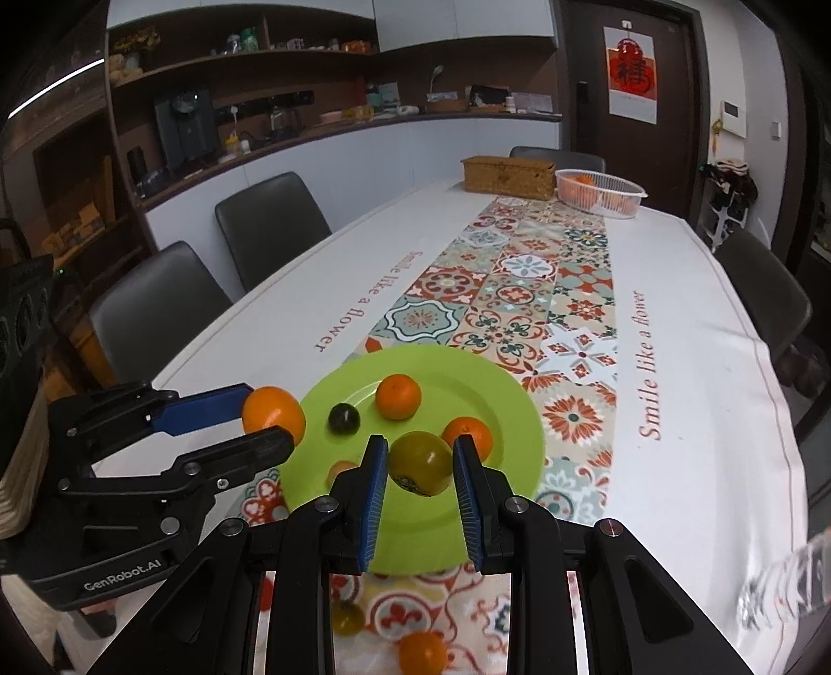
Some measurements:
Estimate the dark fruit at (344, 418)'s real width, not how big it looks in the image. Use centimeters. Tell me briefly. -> The dark fruit at (344, 418) has a width of 2.8 cm.
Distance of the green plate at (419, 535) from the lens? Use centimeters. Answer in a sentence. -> The camera sees the green plate at (419, 535) at a depth of 19.8 cm.
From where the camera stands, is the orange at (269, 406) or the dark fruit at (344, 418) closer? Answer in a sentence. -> Of the orange at (269, 406) and the dark fruit at (344, 418), the camera is closer to the orange.
